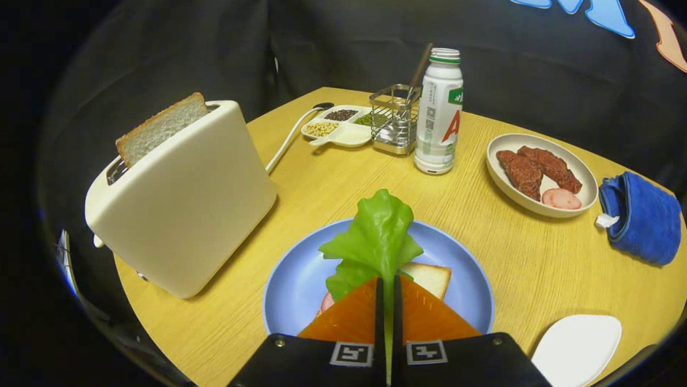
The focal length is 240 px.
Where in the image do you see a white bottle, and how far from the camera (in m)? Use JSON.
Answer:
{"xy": [440, 112], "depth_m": 0.264}

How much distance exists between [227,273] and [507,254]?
0.327m

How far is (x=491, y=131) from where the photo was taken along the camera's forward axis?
1.401 ft

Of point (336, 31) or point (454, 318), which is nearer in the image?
point (454, 318)

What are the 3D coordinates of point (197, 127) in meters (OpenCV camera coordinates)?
(-0.140, -0.066, 0.183)

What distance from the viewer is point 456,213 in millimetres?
276

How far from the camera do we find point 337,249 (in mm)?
176

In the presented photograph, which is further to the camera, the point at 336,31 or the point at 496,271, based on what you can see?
the point at 336,31

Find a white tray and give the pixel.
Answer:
(577, 351)

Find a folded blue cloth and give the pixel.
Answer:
(642, 217)

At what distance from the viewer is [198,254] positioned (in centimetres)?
21.2

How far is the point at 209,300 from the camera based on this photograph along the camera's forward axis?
217mm

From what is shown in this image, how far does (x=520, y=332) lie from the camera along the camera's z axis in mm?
141

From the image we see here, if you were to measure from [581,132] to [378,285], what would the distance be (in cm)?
67.2

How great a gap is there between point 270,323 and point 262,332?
0.152 ft

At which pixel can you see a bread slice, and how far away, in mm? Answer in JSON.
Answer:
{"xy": [432, 276], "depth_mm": 193}

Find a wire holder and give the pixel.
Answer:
(395, 120)

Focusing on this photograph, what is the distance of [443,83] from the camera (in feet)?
0.781

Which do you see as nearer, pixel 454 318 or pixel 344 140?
pixel 454 318

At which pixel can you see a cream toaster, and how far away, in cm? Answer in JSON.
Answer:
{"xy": [187, 202], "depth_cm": 19.4}

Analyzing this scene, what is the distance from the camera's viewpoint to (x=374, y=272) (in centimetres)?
15.1

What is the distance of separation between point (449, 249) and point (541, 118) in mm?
528

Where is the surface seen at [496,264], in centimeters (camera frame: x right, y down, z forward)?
(16.2, 9.2, 21.0)
